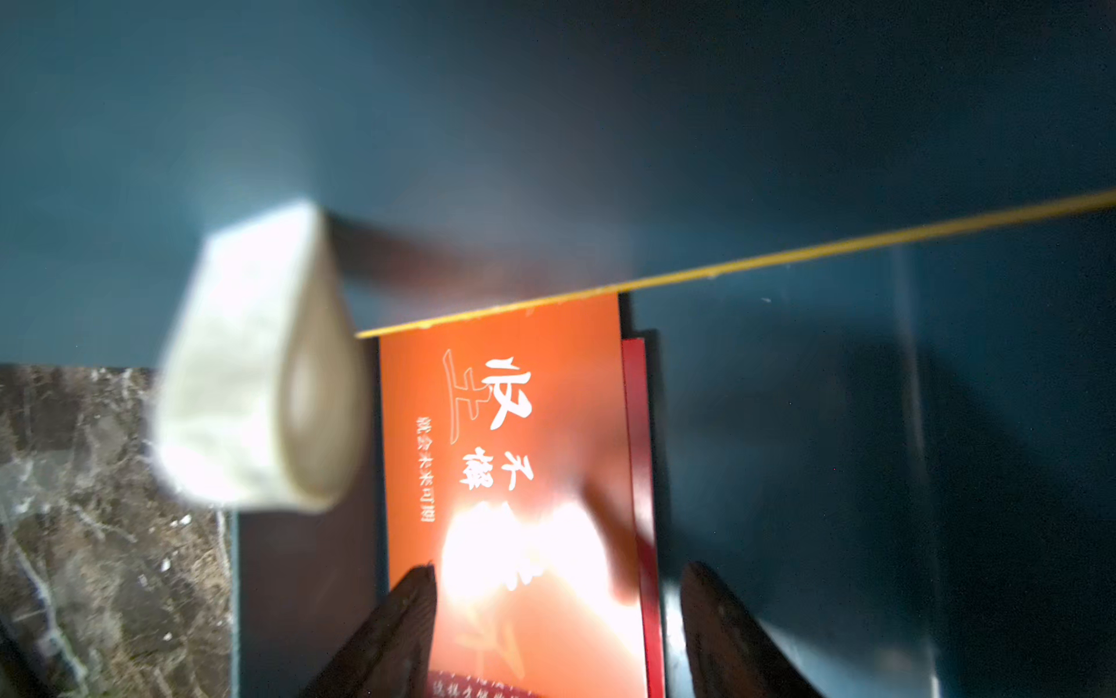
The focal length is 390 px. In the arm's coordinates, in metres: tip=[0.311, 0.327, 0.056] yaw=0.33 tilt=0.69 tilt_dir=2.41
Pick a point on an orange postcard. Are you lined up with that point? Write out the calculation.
Orange postcard: pixel (505, 417)
Where the gripper would land, going straight down: (595, 536)
Error right in the image ~ -0.032 m
Error up in the image ~ 0.036 m
Image right, in the arm's axes = (cos(yaw), sin(yaw)) = (cos(0.33), sin(0.33)) = (0.946, 0.324)
Image up, in the arm's axes = (-sin(yaw), cos(yaw)) = (-0.324, 0.946)
Move = error right * image right + error up * image up = -0.032 * (0.946, 0.324) + 0.036 * (-0.324, 0.946) = (-0.042, 0.024) m
Target = tip + move = (0.311, 0.327) + (-0.042, 0.024) = (0.269, 0.351) m
Distance to move = sqrt((-0.042)**2 + 0.024**2) = 0.048 m
Lined up (within 0.02 m)? 0.048 >= 0.02, so no
